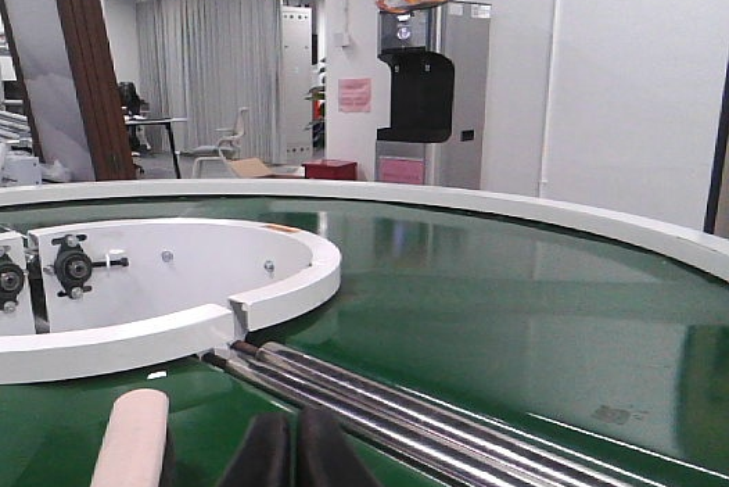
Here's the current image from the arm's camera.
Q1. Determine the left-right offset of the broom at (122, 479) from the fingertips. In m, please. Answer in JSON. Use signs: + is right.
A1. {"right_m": -0.087}

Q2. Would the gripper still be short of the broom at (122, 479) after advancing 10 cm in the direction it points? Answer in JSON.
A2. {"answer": true}

